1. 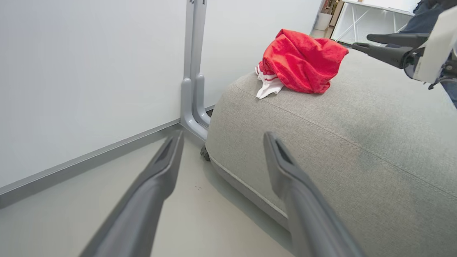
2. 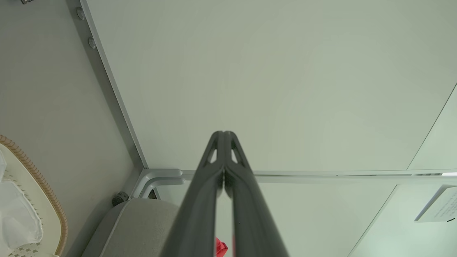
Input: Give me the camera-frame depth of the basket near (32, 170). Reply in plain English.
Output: Maybe 12.6 in.
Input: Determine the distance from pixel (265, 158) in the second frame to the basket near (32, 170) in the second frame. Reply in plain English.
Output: They're about 28.1 in apart.
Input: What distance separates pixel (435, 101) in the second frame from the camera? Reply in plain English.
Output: Approximately 25.2 in.
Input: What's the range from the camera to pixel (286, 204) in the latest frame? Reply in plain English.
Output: That's 38.5 in.
